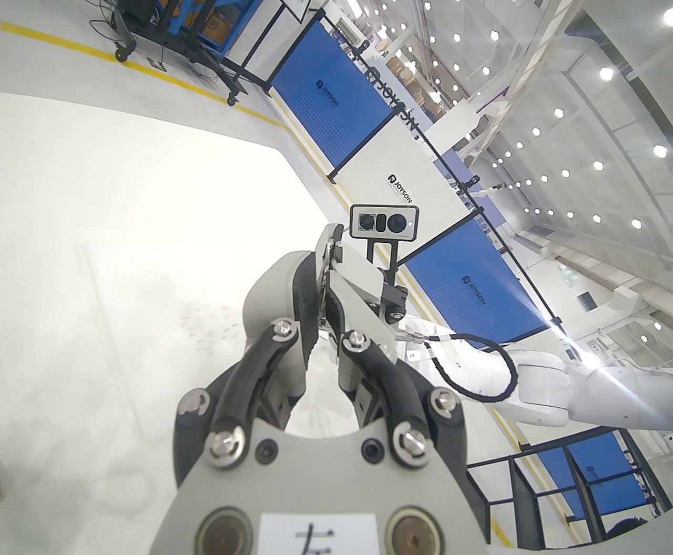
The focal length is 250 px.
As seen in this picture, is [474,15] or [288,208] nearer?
[288,208]

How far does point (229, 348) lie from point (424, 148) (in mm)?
3175

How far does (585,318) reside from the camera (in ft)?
15.024

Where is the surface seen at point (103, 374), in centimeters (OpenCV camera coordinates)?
(-19.0, 8.3, 20.3)

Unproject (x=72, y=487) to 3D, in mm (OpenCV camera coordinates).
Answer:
(-180, 149, 155)

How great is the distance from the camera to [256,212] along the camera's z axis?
48.8 centimetres

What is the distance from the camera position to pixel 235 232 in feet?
1.362

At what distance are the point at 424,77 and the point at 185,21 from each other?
213.84 inches

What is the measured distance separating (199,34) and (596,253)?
7.598 meters

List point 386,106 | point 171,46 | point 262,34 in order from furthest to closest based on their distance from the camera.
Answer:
point 386,106 > point 262,34 > point 171,46

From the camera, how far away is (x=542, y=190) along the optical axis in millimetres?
5534

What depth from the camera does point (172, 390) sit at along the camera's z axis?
0.237 metres

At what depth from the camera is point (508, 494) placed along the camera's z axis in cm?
237.3

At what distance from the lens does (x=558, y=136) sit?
4.358 metres

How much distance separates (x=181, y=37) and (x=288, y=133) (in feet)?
4.600

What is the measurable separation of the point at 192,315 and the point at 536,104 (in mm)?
6555

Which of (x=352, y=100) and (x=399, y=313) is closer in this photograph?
(x=399, y=313)

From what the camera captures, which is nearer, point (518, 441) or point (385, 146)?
point (385, 146)

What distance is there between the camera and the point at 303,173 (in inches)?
107.60

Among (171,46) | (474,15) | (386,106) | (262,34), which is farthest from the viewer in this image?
(474,15)

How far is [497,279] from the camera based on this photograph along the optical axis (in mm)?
2851

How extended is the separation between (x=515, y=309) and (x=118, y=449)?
3.611m

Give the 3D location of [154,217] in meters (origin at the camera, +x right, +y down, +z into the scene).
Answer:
(-0.221, -0.077, 0.315)
